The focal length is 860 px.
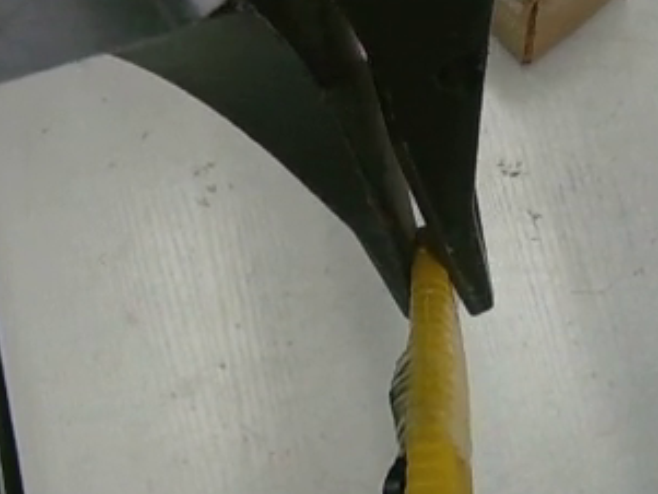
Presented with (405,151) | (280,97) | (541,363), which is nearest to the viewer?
(280,97)

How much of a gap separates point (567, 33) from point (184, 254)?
0.697 feet

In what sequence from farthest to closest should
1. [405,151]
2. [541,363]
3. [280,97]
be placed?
[541,363] > [405,151] > [280,97]

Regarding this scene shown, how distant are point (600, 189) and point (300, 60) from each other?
1.022 ft

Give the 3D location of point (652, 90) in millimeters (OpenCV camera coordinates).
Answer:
(157, -76, 404)

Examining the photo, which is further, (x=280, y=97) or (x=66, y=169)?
(x=66, y=169)

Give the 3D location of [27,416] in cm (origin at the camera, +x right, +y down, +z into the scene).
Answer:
(-14.3, 8.1, 42.9)

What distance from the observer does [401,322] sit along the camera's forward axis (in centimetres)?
40.8

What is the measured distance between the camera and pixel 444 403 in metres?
0.143

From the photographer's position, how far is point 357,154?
0.481 feet

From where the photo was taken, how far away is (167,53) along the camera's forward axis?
116mm

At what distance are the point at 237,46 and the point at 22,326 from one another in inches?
13.82

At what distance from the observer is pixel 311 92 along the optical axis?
12.9 centimetres

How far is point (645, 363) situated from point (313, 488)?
0.168m

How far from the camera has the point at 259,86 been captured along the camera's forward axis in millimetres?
126

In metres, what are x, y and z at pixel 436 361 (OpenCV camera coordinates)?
(0.019, 0.021, 0.153)

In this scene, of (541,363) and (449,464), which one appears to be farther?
(541,363)

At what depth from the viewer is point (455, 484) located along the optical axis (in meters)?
0.128

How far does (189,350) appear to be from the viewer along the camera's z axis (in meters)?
0.421

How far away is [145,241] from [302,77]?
1.040 feet

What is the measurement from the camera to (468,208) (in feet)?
0.544

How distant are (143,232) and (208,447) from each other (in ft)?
0.353

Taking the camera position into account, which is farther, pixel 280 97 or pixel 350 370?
pixel 350 370
